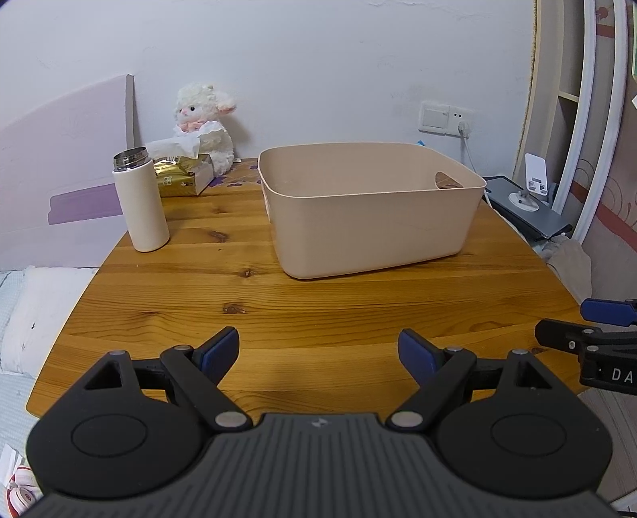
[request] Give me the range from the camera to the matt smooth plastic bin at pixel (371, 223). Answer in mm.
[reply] 314 mm
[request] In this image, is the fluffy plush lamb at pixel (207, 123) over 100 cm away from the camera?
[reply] Nope
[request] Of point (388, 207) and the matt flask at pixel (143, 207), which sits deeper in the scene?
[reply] The matt flask at pixel (143, 207)
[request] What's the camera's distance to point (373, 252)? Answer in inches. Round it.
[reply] 14 in
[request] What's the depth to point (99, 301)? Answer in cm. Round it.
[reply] 32 cm
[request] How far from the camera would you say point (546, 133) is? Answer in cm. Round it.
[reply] 72 cm
